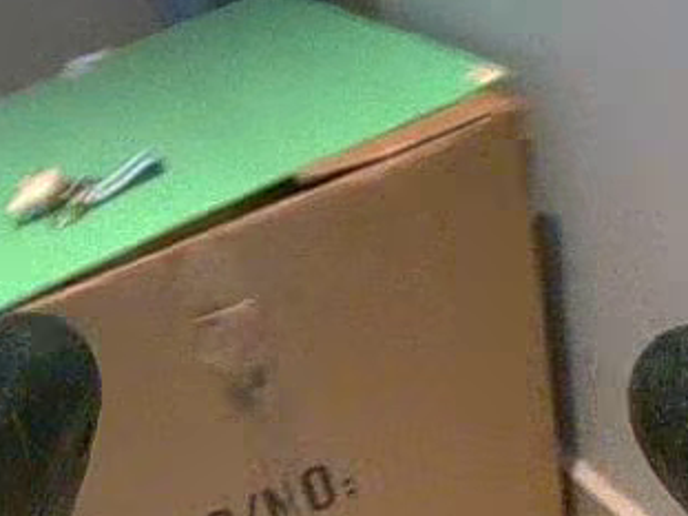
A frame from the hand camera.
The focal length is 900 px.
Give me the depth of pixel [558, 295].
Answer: Somewhere near 0.762 m.
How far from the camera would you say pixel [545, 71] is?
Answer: Around 0.640 m.
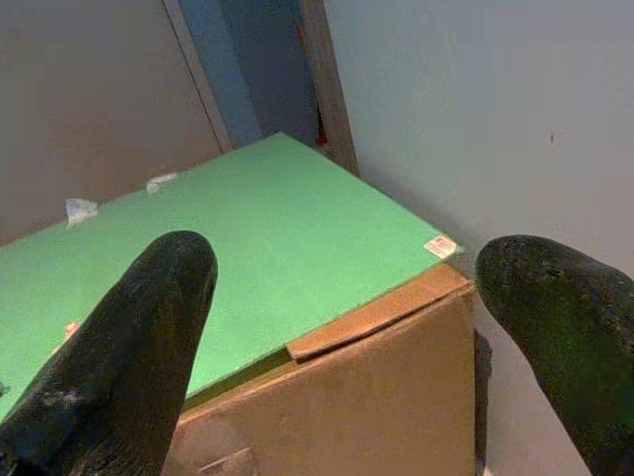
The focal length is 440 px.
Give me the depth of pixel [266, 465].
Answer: Somewhere near 0.376 m.
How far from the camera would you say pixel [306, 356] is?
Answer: Around 0.343 m.
